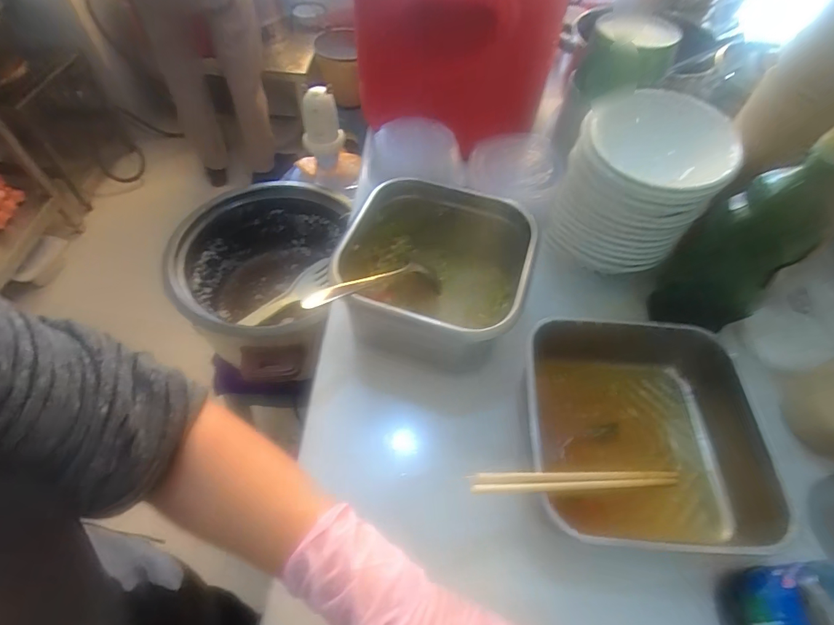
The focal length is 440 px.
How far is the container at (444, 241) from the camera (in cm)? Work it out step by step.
Opposite edges: (330, 267), (534, 267)
Actual span ≈ 21.7 cm
Span in pixels = 534 - 330 = 204 px
Depth = focal length × actual span / span in pixels = 440 × 21.7 / 204 = 46.8 cm
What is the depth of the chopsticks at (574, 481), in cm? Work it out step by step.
Opposite edges: (470, 483), (678, 480)
Actual span ≈ 16.9 cm
Span in pixels = √((678 - 470)² + (483 - 480)²) = 208 px
Depth = focal length × actual span / span in pixels = 440 × 16.9 / 208 = 35.7 cm
